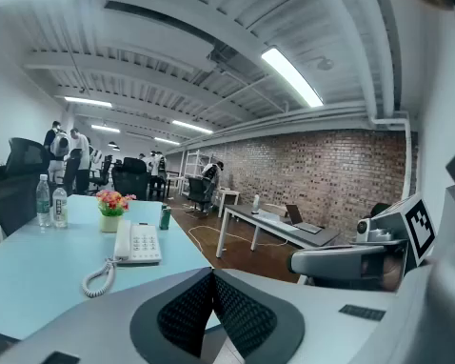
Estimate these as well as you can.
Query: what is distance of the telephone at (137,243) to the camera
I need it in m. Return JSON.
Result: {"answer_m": 0.43}
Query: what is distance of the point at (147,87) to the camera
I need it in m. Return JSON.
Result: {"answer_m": 2.92}
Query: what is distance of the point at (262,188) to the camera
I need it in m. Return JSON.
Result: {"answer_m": 3.57}
